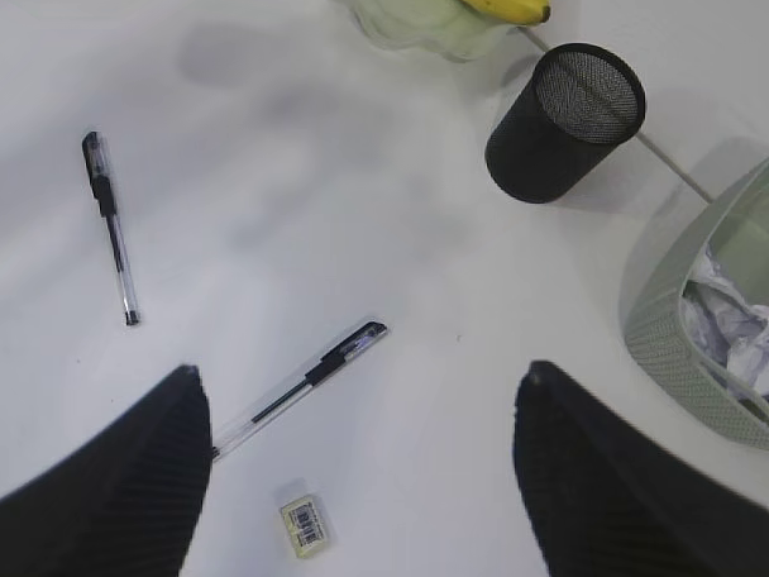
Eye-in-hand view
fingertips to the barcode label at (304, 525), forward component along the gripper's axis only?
19.3 cm
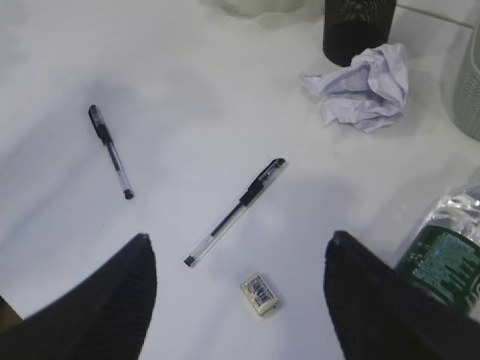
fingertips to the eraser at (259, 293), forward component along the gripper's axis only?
15.6 cm
